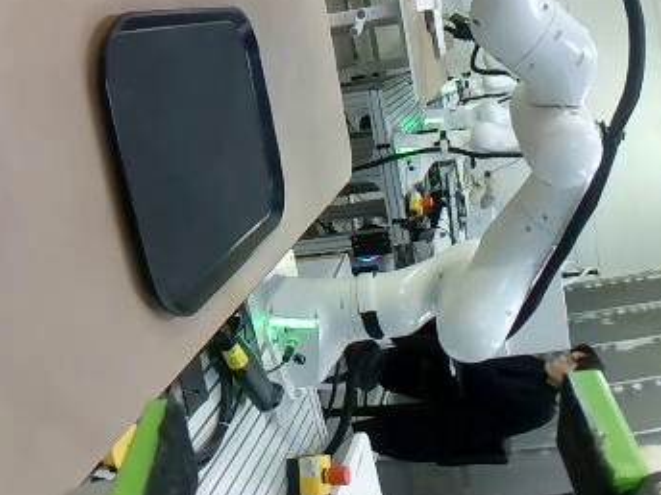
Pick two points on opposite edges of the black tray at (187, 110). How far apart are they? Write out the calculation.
True span ≈ 26.5 cm
Edge pixels: (167, 12), (222, 285)
Apparent span = √((222 - 167)² + (285 - 12)²) = 278 px
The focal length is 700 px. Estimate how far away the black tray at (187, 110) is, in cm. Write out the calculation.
Distance from the camera = focal length × true span / apparent span = 700 × 26.5 / 278 = 66.7 cm
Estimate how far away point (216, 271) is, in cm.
65.9
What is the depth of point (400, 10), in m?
2.381
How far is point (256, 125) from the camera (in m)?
0.822
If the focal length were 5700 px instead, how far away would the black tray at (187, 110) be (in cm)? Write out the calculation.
Distance from the camera = focal length × true span / apparent span = 5700 × 26.5 / 278 = 543.3 cm
